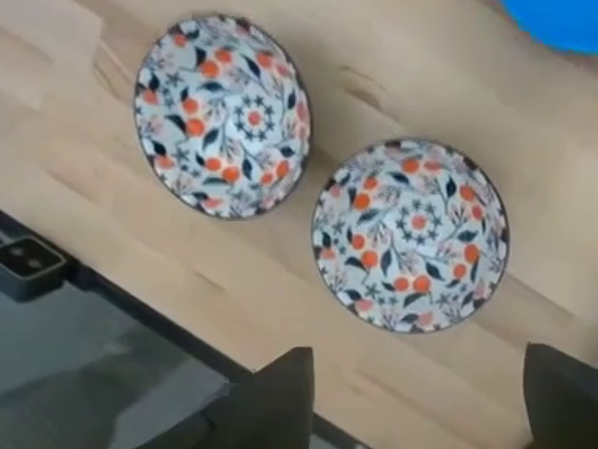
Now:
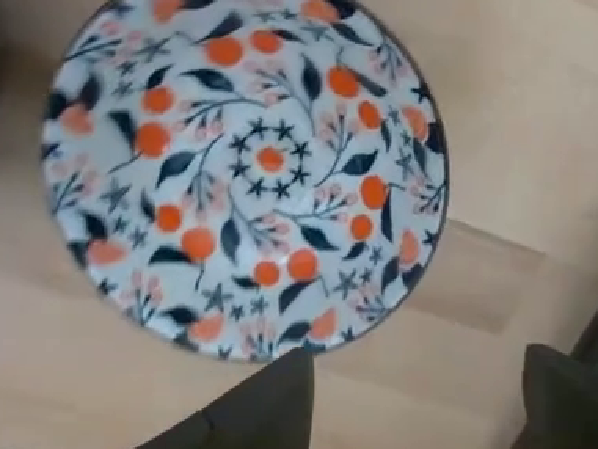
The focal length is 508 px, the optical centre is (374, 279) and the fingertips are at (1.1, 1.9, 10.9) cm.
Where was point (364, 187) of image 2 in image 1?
[467, 249]
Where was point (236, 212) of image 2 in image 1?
[392, 247]
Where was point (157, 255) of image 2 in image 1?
[349, 260]
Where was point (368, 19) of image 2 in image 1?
[481, 174]
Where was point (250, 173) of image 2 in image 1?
[405, 227]
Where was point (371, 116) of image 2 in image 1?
[478, 213]
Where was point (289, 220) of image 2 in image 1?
[421, 258]
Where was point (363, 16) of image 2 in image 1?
[479, 172]
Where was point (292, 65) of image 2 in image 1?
[443, 178]
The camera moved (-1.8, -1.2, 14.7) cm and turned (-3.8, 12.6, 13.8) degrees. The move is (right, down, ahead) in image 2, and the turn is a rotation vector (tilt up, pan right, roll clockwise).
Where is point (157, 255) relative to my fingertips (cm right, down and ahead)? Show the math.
In image 1: (349, 260)
Lens distortion: small
Without the rotation = (349, 260) rotated by (3.8, -12.6, -13.8) degrees = (226, 246)
Shift in x = 226 - 157 = 69 px
Pixels from centre = 226 - 374 = -148 px
Depth = (focal length * move right - pixels from centre * move ahead) / shift = (508 * (-1.8) - (-148) * 14.7) / 69 = (-914.4 - (-2175.6)) / 69 = 1261.2 / 69 = 18.3 cm
Right of the camera = (x - centre x) * depth / focal length = (157 - 374) * 18.3 / 508 = -7.8 cm
Down from the camera = (y - centre y) * depth / focal length = (255 - 279) * 18.3 / 508 = -0.9 cm
From the fingertips = (right, down, depth) - fingertips = (-7.8, -0.9, 18.3) - (1.1, 1.9, 10.9) = (-8.9, -2.8, 7.4) cm
Between the fingers? no
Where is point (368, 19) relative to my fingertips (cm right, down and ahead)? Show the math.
In image 1: (481, 174)
Lens distortion: small
Without the rotation = (481, 174) rotated by (3.8, -12.6, -13.8) degrees = (338, 131)
Shift in y = 131 - 19 = 112 px
Pixels from centre = 131 - 279 = -148 px
Depth = (focal length * move down - pixels from centre * move ahead) / shift = (508 * (-1.2) - (-148) * 14.7) / 112 = (-609.6 - (-2175.6)) / 112 = 1566 / 112 = 14.0 cm
Right of the camera = (x - centre x) * depth / focal length = (368 - 374) * 14.0 / 508 = -0.2 cm
Down from the camera = (y - centre y) * depth / focal length = (19 - 279) * 14.0 / 508 = -7.2 cm
From the fingertips = (right, down, depth) - fingertips = (-0.2, -7.2, 14.0) - (1.1, 1.9, 10.9) = (-1.3, -9.1, 3.1) cm
Between the fingers? no
